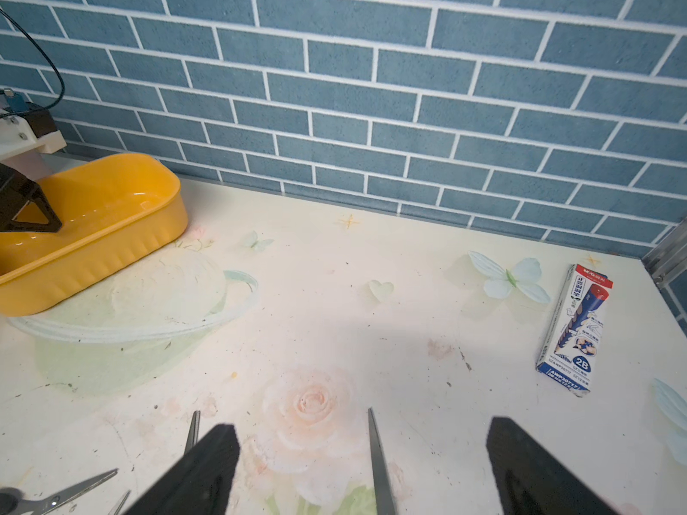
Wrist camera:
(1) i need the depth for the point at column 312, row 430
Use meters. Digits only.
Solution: 0.276
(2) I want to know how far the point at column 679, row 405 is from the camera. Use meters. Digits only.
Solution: 0.295
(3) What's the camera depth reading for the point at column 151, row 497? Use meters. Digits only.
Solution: 0.064
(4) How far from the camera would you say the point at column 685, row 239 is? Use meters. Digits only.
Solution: 0.412
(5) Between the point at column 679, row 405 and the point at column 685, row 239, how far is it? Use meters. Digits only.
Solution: 0.257
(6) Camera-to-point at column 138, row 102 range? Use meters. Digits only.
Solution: 0.515
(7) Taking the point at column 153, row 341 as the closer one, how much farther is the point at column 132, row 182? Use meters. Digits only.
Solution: 0.159
